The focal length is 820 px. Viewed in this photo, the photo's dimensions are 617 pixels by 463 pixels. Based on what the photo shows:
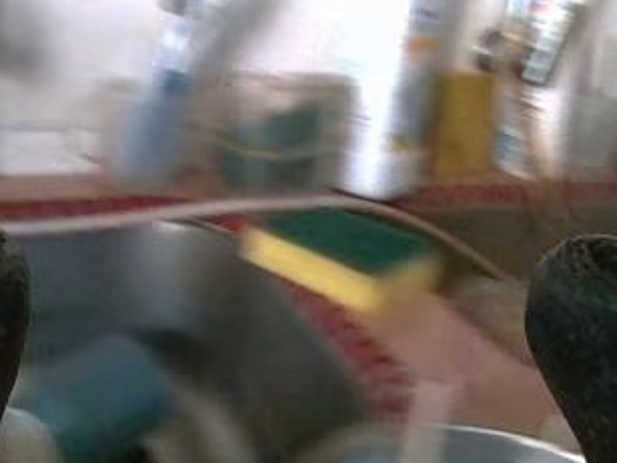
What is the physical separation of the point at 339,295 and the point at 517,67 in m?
0.338

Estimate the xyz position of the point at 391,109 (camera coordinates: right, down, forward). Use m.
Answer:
(0.060, -0.092, 0.612)

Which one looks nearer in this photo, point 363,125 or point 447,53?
point 363,125

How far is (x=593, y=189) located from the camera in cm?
76.1

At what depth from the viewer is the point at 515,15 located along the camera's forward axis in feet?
2.319

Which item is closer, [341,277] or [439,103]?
[341,277]

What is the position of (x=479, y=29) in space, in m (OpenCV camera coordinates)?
(0.150, -0.180, 0.733)

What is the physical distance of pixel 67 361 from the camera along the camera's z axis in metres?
0.523

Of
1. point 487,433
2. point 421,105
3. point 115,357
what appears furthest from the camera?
point 421,105

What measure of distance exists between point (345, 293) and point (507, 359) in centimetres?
9.2

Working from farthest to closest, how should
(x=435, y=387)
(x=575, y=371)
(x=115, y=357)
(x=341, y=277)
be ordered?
1. (x=115, y=357)
2. (x=341, y=277)
3. (x=435, y=387)
4. (x=575, y=371)

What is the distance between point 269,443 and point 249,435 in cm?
3.0

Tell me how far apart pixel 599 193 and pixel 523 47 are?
0.516 ft

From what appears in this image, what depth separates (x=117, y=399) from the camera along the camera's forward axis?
50.2 centimetres

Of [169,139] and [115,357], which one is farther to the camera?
[169,139]

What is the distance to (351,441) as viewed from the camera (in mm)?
295

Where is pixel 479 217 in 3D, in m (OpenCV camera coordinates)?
(0.140, -0.012, 0.691)

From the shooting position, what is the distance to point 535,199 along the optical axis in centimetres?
72.3

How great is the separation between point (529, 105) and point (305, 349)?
1.193ft

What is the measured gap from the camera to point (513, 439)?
0.991 ft

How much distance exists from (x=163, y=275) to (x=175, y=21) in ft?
0.589

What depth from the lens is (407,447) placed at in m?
0.291

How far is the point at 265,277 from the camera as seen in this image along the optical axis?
1.647ft
